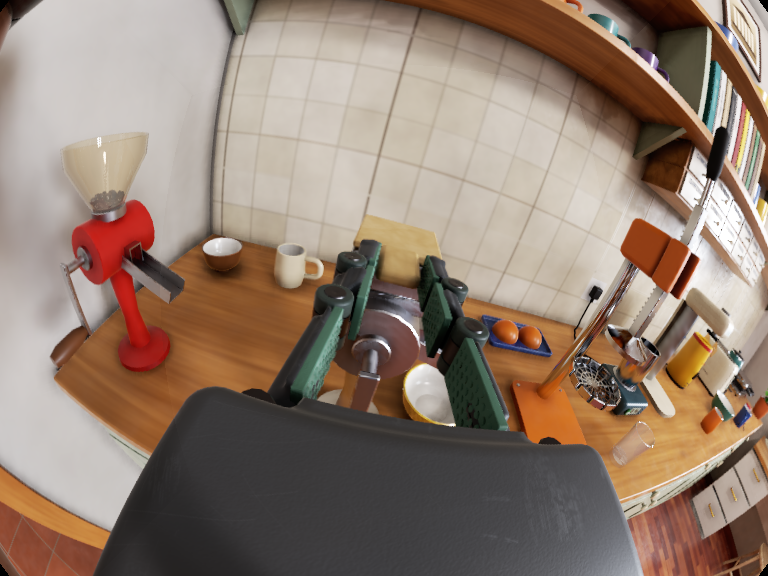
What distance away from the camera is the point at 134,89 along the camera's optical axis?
273 millimetres

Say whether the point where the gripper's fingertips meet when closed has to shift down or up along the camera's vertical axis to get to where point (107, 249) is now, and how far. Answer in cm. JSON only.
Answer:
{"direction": "up", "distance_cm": 3.9}

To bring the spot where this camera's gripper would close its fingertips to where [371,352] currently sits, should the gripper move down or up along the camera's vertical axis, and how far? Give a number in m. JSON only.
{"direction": "down", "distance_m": 0.056}

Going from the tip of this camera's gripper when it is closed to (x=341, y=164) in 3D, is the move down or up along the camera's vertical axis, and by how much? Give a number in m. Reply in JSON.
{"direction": "up", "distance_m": 0.282}

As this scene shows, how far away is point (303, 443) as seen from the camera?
0.125ft

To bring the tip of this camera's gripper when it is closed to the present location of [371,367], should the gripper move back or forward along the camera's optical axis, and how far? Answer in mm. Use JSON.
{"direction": "forward", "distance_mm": 36}

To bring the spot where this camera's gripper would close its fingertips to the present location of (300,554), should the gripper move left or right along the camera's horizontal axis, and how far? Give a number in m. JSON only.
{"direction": "left", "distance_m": 0.019}

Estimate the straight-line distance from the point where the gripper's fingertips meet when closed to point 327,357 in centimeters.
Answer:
8.8

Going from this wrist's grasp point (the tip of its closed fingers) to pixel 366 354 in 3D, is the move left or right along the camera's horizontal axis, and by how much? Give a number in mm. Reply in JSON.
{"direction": "left", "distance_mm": 23}

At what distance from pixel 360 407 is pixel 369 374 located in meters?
0.039

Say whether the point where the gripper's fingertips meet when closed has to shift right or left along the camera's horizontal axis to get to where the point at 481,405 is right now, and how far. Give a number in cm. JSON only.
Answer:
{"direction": "right", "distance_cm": 2.2}

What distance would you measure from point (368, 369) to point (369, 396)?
0.022 m

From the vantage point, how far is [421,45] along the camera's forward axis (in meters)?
0.458

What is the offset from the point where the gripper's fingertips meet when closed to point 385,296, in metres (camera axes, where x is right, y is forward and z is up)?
(-0.008, 0.053, -0.012)

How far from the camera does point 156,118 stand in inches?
14.31

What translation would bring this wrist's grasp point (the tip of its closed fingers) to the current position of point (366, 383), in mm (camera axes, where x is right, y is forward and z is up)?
(-22, 25, -74)

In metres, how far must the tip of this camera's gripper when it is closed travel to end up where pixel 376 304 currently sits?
0.053

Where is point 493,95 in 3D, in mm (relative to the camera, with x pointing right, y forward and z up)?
(245, 503, 431)

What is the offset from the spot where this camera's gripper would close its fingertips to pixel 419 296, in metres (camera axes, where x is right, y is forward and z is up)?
(0.013, 0.008, -0.011)
